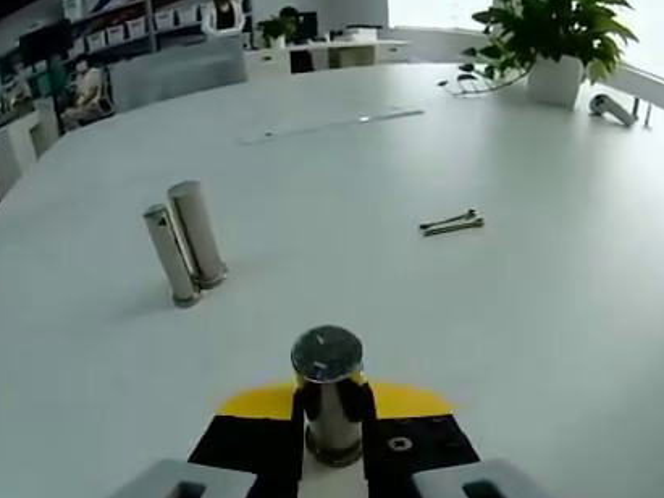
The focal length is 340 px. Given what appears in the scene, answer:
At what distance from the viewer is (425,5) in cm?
291.4

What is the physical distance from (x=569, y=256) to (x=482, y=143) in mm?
235

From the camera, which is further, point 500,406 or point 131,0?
point 131,0

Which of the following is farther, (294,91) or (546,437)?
(294,91)

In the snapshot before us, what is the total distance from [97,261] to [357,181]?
0.793ft

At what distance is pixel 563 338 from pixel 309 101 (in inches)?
23.21

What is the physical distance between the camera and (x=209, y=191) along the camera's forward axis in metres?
0.315

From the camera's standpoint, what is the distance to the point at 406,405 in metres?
0.087

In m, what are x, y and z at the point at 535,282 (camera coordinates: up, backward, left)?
(-0.022, -0.191, -0.131)

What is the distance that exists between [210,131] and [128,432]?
18.29 inches

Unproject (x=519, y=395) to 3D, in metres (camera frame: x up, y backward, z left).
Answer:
(-0.069, -0.132, -0.088)

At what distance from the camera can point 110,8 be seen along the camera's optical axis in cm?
321.3

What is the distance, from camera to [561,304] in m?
0.173

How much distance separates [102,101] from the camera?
321.9 centimetres

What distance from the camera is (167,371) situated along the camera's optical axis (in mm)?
154

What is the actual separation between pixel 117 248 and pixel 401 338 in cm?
23.2

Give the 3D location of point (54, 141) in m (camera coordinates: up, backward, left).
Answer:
(1.115, -2.616, 2.984)

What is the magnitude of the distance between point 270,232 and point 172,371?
0.129 m

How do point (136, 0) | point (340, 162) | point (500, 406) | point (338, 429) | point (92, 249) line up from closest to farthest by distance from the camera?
1. point (338, 429)
2. point (500, 406)
3. point (92, 249)
4. point (340, 162)
5. point (136, 0)

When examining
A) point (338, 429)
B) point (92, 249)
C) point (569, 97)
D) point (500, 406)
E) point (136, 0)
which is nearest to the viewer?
point (338, 429)

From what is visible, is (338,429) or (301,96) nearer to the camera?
(338,429)

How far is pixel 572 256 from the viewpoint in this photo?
0.207 m

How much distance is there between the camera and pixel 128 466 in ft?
0.356
